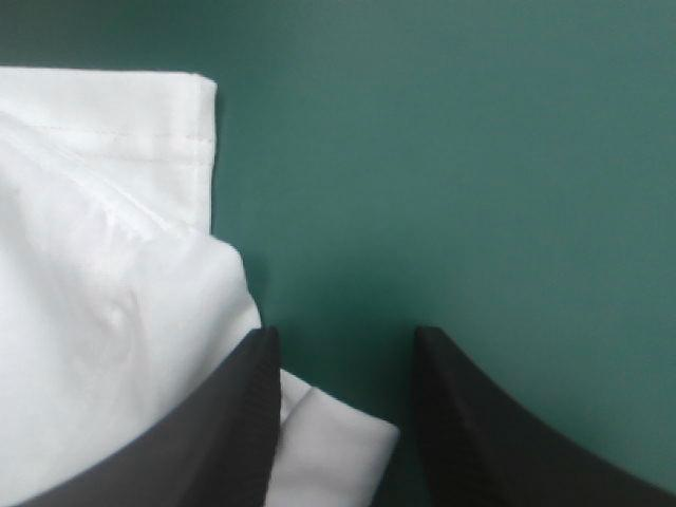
[request] How far into the scene is the spot at (54, 144), counting from the camera? Round it. Say it as you would aloud.
[reply] fifteen centimetres
[request] What's the camera's distance to the stitched hem at (160, 138)? Round it. Say it as you would aloud.
[reply] fifteen centimetres
[request] I'd like the distance from the camera to the spot at (434, 150). Round it. Say it as you would aloud.
[reply] fourteen centimetres
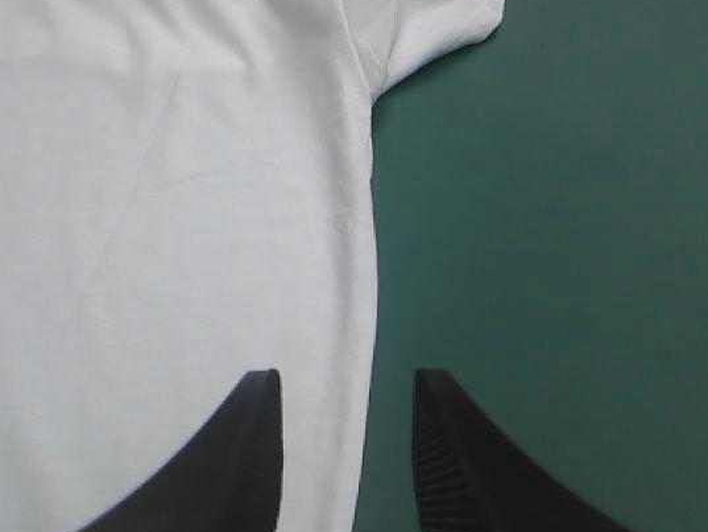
[request] How far into the scene is the T-shirt at (140, 198), counting from the camera? Round it. Say it as you would aloud.
[reply] thirty-nine centimetres
[request] What's the camera's distance to the spot at (529, 277)? Round it. Say it as you would aloud.
[reply] thirty-eight centimetres
[request] I'd like the distance from the camera to the spot at (65, 276). Round it. Say it as you would aloud.
[reply] thirty-six centimetres
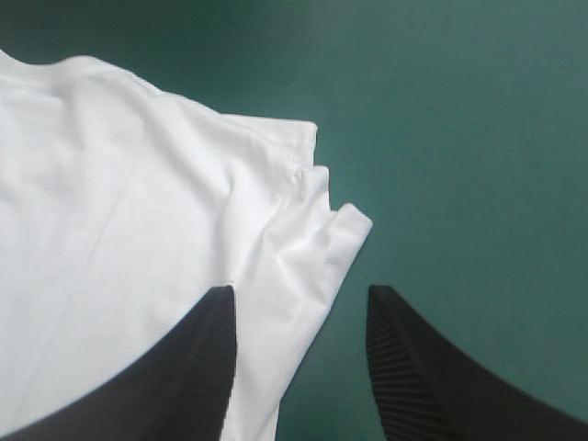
[request] How far into the scene is the sleeve at (344, 230), counting from the camera? Round it. Say it as you would aloud.
[reply] thirty-three centimetres
[request] What's the camera's distance to the spot at (490, 299)? Round it. Say it as you would aloud.
[reply] thirty-one centimetres
[request] I'd like the distance from the camera to the spot at (253, 409). Round it. Say it as you would aloud.
[reply] twenty-eight centimetres
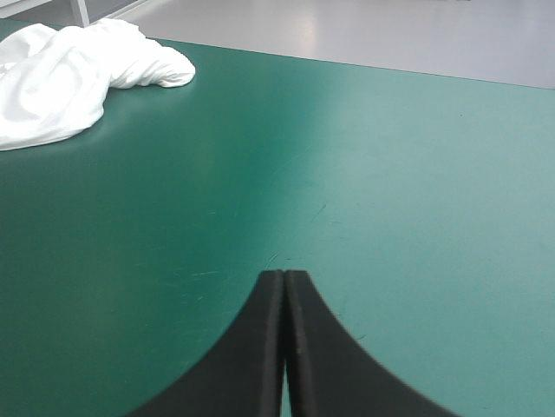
[request] How far into the scene is the T-shirt at (73, 78), counting from the camera? Round it. Say it as you would aloud.
[reply] fifty-seven centimetres
[request] What's the camera's distance to the spot at (246, 338)? Round it. Say it as you would aloud.
[reply] eight centimetres
[request] I'd like the distance from the camera to the spot at (470, 209). Round it. Say it as you would aloud.
[reply] forty-five centimetres
